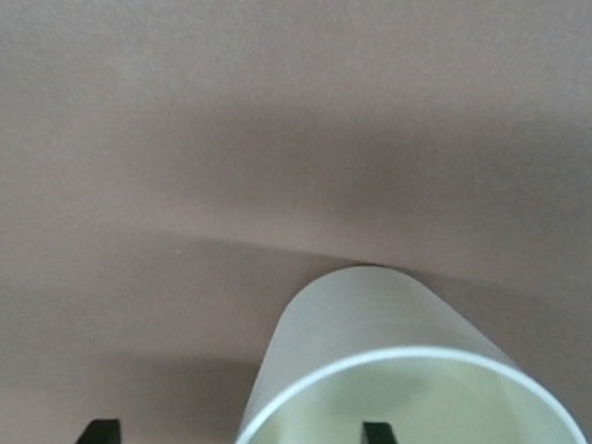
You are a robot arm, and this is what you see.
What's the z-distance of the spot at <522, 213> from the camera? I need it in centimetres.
About 20 centimetres
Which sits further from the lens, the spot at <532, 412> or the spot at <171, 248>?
The spot at <171, 248>
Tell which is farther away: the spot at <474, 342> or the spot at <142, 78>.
The spot at <142, 78>
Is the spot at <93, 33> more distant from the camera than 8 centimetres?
Yes
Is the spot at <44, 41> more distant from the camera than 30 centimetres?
No
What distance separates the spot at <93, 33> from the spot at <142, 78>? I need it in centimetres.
About 2 centimetres
